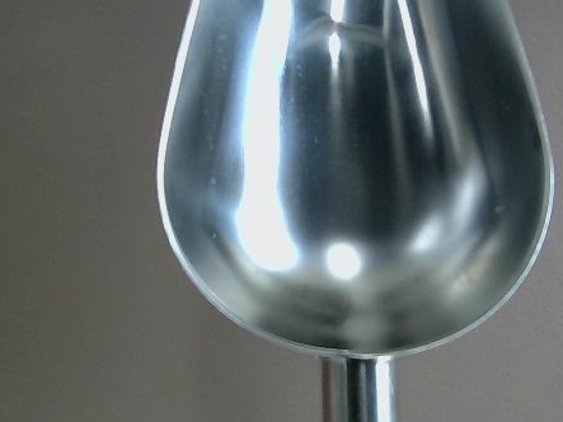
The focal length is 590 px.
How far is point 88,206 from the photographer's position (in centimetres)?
26.7

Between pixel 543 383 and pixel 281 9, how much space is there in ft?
0.70

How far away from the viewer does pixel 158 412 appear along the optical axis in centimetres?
26.7

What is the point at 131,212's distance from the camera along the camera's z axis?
0.877ft

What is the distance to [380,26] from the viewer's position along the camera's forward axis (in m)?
0.16

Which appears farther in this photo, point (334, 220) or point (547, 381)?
point (547, 381)

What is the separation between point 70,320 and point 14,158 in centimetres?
7.6

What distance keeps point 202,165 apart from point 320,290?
43 mm

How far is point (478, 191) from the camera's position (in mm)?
157

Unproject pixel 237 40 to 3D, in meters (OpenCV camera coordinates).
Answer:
(-0.012, -0.045, 0.158)

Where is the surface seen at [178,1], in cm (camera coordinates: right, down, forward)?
(-4.6, -9.4, 26.8)

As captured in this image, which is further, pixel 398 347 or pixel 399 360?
pixel 399 360

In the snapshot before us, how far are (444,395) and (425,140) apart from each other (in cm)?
15.8

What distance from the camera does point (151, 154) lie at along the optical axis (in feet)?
0.88

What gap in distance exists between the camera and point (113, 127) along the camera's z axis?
267mm

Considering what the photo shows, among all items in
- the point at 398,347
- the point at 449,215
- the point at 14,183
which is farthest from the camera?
the point at 14,183

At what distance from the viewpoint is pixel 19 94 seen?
26.7cm

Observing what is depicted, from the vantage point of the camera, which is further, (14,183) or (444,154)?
(14,183)

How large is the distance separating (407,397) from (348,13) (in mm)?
180

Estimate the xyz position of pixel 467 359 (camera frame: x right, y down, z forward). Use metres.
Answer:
(0.086, 0.069, 0.268)

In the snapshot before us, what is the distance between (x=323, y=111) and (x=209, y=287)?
5.6 centimetres

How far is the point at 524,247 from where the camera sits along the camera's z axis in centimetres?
15.5

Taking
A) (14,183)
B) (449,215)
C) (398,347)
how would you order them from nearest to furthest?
1. (398,347)
2. (449,215)
3. (14,183)
